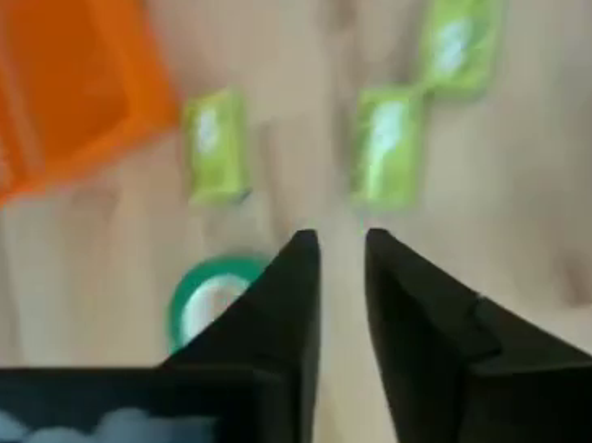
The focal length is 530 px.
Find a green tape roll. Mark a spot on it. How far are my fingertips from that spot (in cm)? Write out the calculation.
Where the fingertips would meet: pixel (353, 261), depth ≈ 10.9 cm
Green tape roll: pixel (224, 276), depth ≈ 25.4 cm
Forward = object depth − fingertip depth = 25.4 − 10.9 = 14.5 cm
Right of the fingertips ≈ -4.8 cm
Down from the fingertips ≈ 3.2 cm
Straight-line distance = √(forward² + right² + down²) = √(14.5² + (-4.8)² + 3.2²) = 15.6 cm
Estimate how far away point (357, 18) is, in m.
0.250
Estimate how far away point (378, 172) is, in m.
0.231
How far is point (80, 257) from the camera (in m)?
0.304
